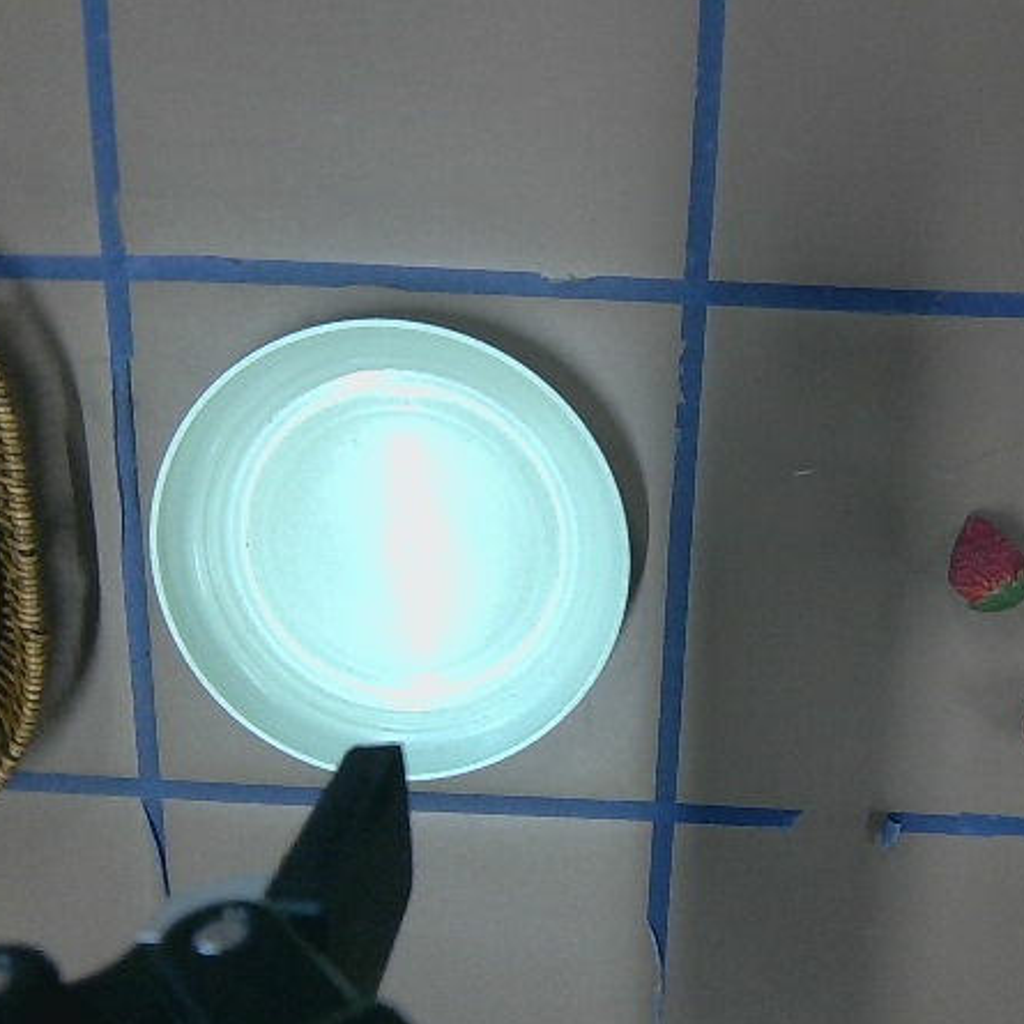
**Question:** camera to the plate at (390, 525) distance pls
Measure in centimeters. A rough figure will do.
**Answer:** 46 centimeters.

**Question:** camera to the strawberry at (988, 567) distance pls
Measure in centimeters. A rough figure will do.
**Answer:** 44 centimeters.

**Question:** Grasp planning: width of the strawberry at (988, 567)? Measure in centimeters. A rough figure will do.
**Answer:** 4 centimeters.

